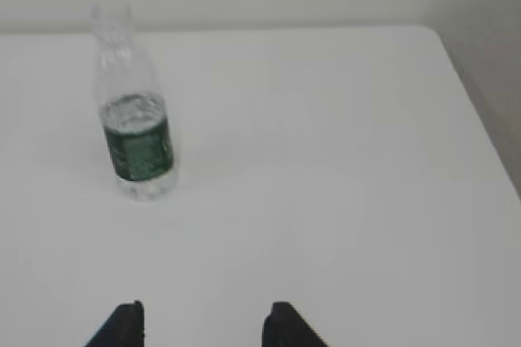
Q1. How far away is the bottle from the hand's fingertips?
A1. 0.342 meters

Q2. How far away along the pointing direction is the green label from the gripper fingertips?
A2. 0.340 meters

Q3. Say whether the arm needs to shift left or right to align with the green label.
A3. left

